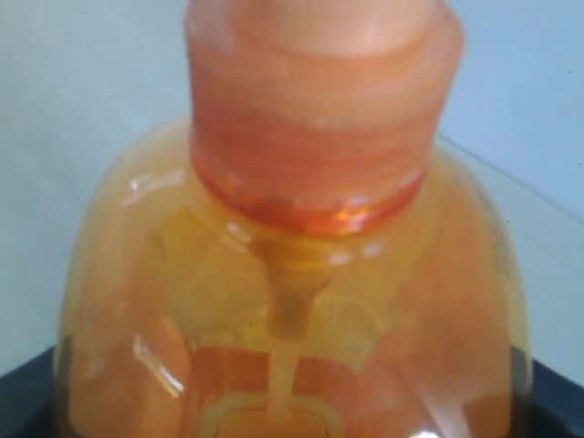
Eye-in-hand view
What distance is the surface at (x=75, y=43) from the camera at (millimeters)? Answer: It's roughly 464 mm from the lens.
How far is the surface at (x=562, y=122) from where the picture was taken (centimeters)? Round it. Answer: I'd estimate 36 cm.
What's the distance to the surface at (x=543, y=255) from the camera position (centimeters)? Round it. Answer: It's about 37 cm away.
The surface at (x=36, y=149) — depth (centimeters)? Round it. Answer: It's 37 cm away.
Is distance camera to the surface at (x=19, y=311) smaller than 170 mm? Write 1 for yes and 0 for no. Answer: 0
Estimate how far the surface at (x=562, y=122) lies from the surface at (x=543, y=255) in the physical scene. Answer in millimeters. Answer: The distance is about 107 mm.
